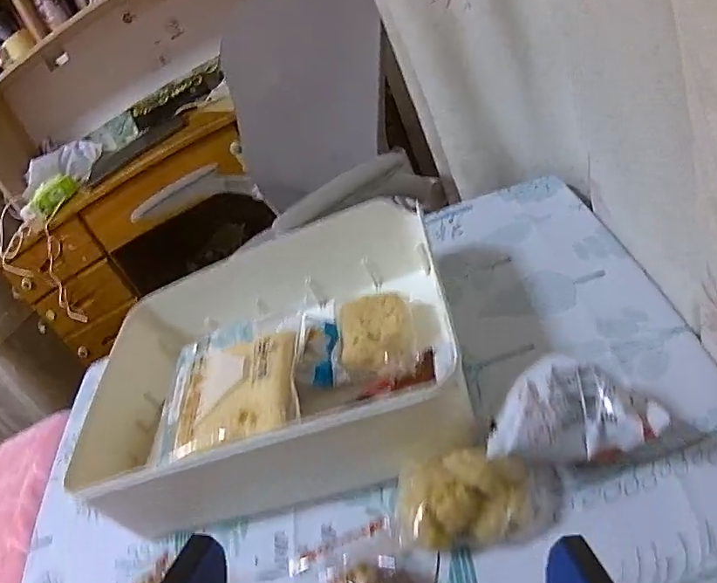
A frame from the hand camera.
How far does the camera sit from the surface at column 243, row 211? Give it in cm. Leave out the unit.
182.4

How far does the camera sit from the large bread packet at column 232, row 394? Give it in cm. Leave out the unit.
37.8

How far does the camera sit from the crumpled silver wrapper at column 577, row 411? Give it in cm. Leave out the unit.
26.9

How far does the camera sit from the white bin at column 289, row 463? Give it in cm. Leave out the unit.
31.6

How far does the camera sit from the puffed snack bag at column 463, row 498? Give it in cm. Leave out the unit.
27.9

